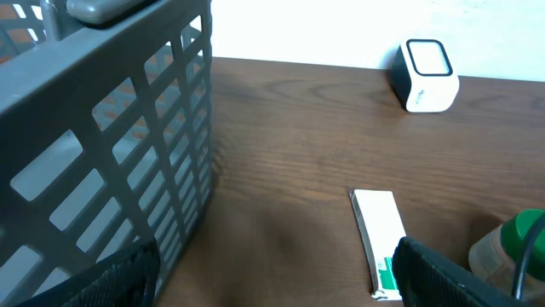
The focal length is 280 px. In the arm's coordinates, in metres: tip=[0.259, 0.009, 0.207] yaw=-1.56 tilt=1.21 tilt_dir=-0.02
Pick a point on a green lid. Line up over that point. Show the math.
Green lid: at (515, 227)
Where the gripper would land: below the picture
Gap right in the picture ~ 0.239 m
Gap up in the picture ~ 0.087 m
Picture right, in the arm's axes = (cos(yaw), sin(yaw)) = (cos(-1.56), sin(-1.56)) = (0.011, -1.000)
Picture up, in the arm's axes = (-sin(yaw), cos(yaw)) = (1.000, 0.011)
Move = gap right * picture right + gap up * picture up = 0.239 * (0.011, -1.000) + 0.087 * (1.000, 0.011) = (0.090, -0.238) m
Goal = tip + move = (0.259, 0.009) + (0.090, -0.238) = (0.349, -0.229) m
Distance to move = sqrt(0.090**2 + (-0.238)**2) = 0.254 m
Lined up to begin with (within 0.02 m)? 0.254 >= 0.02, so no
